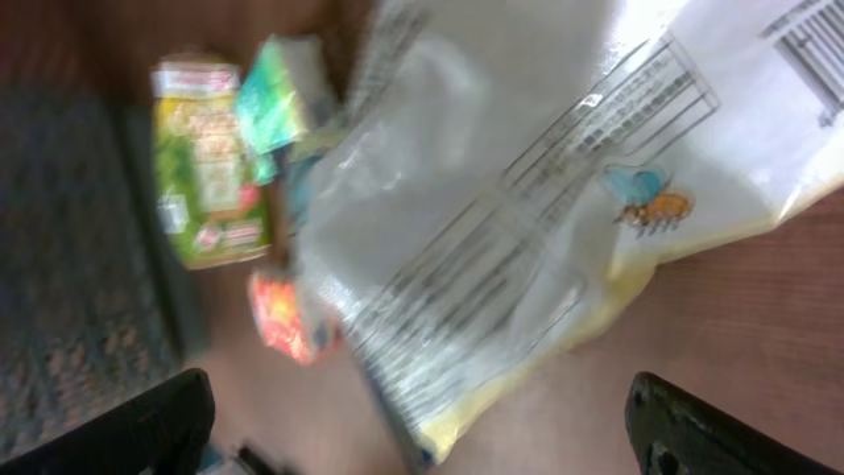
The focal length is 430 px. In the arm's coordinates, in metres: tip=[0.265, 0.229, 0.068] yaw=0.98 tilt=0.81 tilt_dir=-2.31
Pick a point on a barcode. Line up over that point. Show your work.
Barcode: pixel (810, 46)
Where the gripper would land: (578, 291)
Offset right in the image ~ 0.043 m
Offset up in the image ~ 0.074 m
Image right, in the arm's axes = (cos(yaw), sin(yaw)) = (cos(0.98), sin(0.98)) = (0.557, 0.830)
Image up, in the arm's axes = (-sin(yaw), cos(yaw)) = (-0.830, 0.557)
Move = offset right * image right + offset up * image up = 0.043 * (0.557, 0.830) + 0.074 * (-0.830, 0.557) = (-0.037, 0.077) m
New position = tip + move = (0.265, 0.229) + (-0.037, 0.077) = (0.228, 0.306) m
Distance to move = sqrt((-0.037)**2 + 0.077**2) = 0.085 m
Lined up before moving (within 0.02 m)? 0.085 >= 0.02, so no
